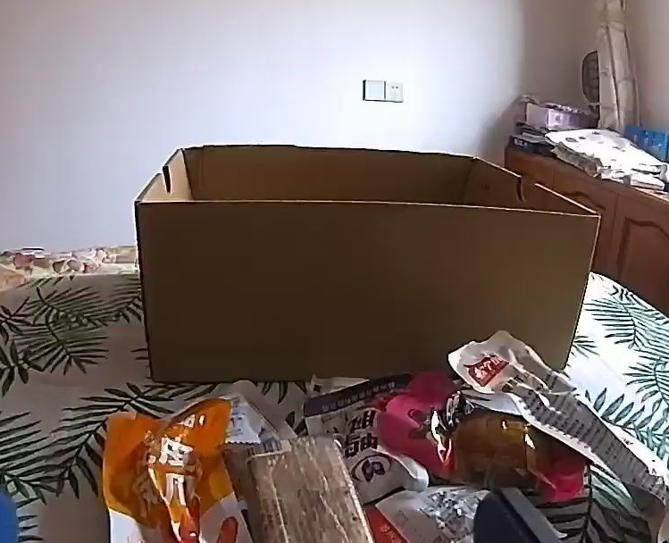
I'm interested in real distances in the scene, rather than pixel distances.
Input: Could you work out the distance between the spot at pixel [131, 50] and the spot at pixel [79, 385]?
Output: 1.875 m.
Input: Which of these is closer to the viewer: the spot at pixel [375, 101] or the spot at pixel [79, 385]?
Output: The spot at pixel [79, 385].
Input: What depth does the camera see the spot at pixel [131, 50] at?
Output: 1.860 m.
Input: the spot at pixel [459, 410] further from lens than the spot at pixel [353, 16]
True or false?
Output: False.
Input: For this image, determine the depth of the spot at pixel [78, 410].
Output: 0.304 m.
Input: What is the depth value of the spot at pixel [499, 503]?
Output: 0.097 m.
